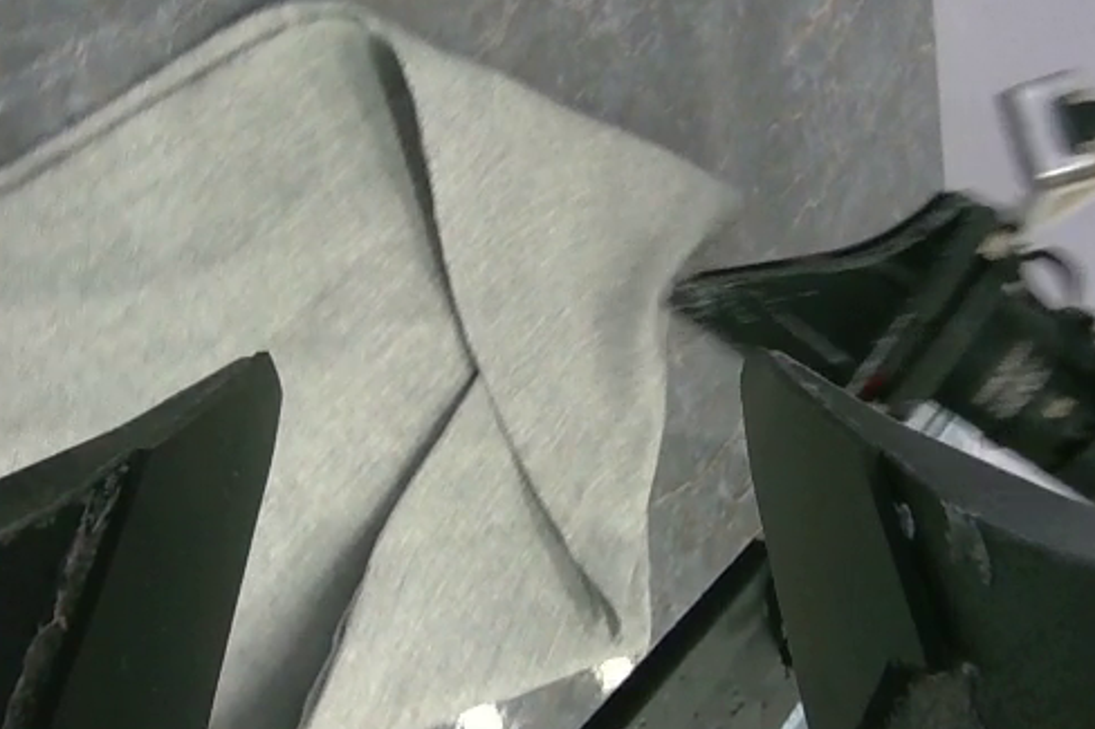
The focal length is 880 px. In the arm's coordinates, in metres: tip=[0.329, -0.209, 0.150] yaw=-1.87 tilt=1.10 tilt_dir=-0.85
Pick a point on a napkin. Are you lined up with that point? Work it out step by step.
Napkin: at (236, 306)
Going straight down, the gripper lands at: (160, 327)
Error right in the picture ≈ 0.024 m
Error up in the picture ≈ 0.005 m
Picture right, in the arm's axes = (cos(yaw), sin(yaw)) = (cos(-1.87), sin(-1.87)) = (-0.295, -0.956)
Picture up, in the arm's axes = (-sin(yaw), cos(yaw)) = (0.956, -0.295)
Move = error right × picture right + error up × picture up = 0.024 × (-0.295, -0.956) + 0.005 × (0.956, -0.295) = (-0.002, -0.024) m
Target = tip + move = (0.329, -0.209) + (-0.002, -0.024) = (0.327, -0.233) m
Distance to move = √((-0.002)² + (-0.024)²) = 0.024 m
Lined up (within 0.02 m)? 0.024 ≥ 0.02, so no
